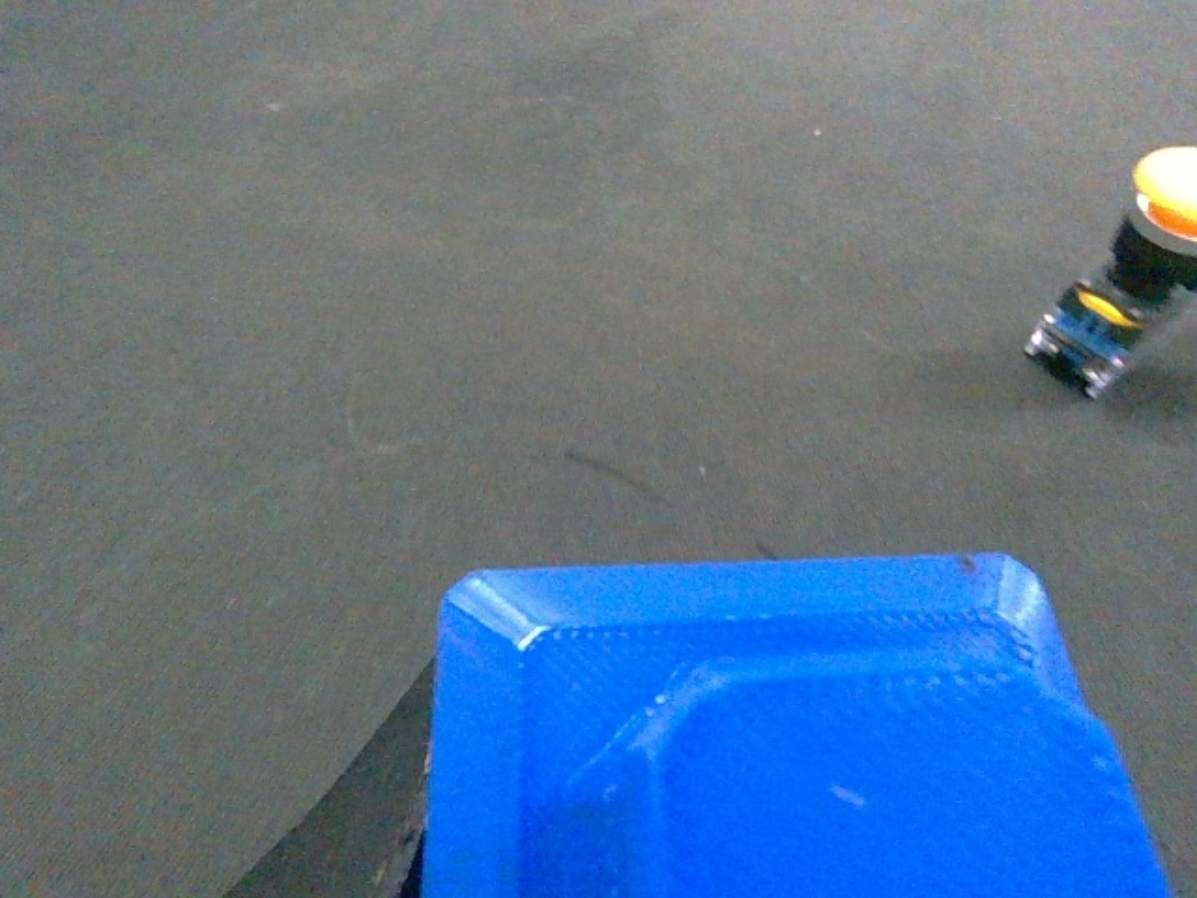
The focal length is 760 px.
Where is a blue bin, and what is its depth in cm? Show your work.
Location: (857, 728)
Endpoints: (434, 726), (1102, 726)
Span in pixels = 1102 - 434 = 668 px
Physical span ~ 5.6 cm
Depth = focal length * physical span / span in pixels = 760 * 5.6 / 668 = 6.4 cm
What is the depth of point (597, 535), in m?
0.25
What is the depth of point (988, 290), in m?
0.33
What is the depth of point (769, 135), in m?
0.41
